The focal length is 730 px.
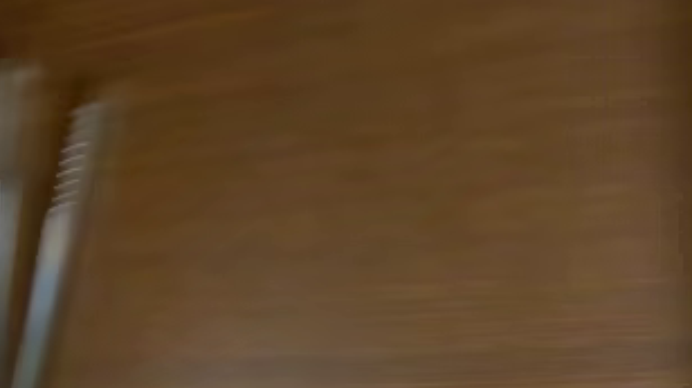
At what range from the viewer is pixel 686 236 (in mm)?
245

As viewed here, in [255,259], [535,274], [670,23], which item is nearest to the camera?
[670,23]

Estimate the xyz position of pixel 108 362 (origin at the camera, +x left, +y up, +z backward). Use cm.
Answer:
(10.1, -7.2, -29.8)

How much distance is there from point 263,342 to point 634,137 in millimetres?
150

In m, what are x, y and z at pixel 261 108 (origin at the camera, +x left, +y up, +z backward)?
(0.031, 0.031, -0.266)

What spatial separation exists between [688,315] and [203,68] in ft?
0.614

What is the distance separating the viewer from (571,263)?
0.831ft

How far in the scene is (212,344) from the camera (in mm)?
287

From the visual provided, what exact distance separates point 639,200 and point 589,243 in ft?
0.067

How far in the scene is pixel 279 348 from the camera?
0.281 metres

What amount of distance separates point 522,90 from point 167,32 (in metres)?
0.128

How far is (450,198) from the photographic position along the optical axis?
25.8cm

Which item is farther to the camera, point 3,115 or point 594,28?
point 3,115

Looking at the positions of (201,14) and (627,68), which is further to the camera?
(201,14)

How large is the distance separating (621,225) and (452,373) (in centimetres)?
7.8

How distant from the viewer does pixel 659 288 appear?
0.249 meters

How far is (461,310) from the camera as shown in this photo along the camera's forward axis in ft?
0.864

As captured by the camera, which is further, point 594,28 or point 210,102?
point 210,102

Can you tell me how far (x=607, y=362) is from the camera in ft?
0.840

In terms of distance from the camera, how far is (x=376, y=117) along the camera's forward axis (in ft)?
0.848

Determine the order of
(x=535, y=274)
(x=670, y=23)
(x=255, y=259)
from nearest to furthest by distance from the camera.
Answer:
(x=670, y=23) < (x=535, y=274) < (x=255, y=259)

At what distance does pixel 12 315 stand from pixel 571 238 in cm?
23.1

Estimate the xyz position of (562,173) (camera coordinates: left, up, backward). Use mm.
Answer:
(-71, 6, -249)
